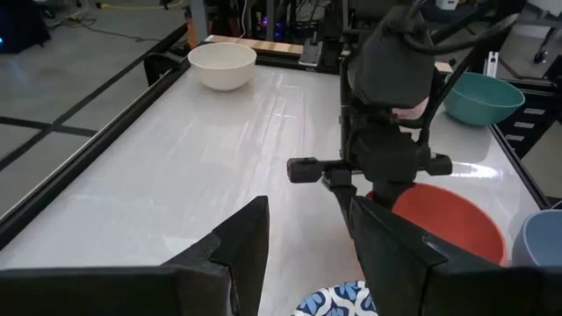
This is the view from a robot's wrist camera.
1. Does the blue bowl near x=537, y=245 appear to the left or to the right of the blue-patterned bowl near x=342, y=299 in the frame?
Right
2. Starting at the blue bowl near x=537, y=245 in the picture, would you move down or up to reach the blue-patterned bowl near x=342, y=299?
Down
